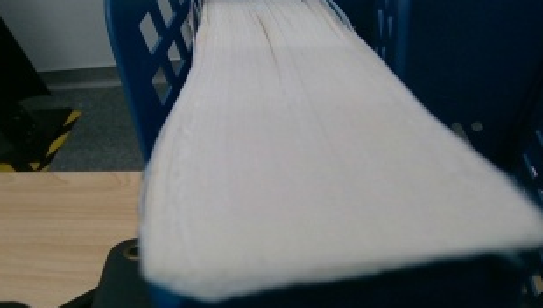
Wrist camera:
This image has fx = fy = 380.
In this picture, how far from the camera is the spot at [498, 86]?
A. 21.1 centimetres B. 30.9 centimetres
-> A.
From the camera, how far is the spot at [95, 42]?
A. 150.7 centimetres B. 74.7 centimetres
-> A.
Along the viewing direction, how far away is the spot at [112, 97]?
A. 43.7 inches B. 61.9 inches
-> B.
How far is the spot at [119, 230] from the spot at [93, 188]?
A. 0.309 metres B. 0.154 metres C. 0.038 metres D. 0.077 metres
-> D.
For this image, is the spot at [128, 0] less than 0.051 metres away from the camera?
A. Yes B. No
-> B.
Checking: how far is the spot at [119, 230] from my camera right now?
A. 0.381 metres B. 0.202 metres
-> A.
